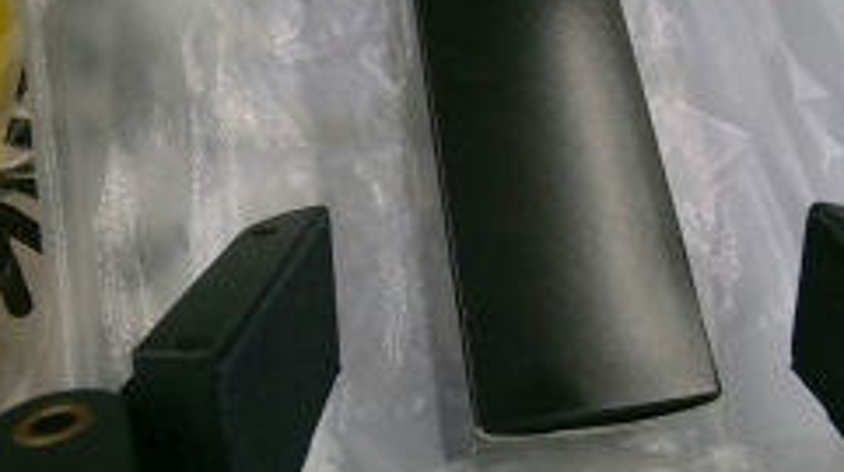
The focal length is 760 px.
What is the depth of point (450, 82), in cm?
15.9
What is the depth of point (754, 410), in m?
0.175
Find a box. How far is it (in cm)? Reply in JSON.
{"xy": [534, 99], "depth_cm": 16.0}
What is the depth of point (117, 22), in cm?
16.5
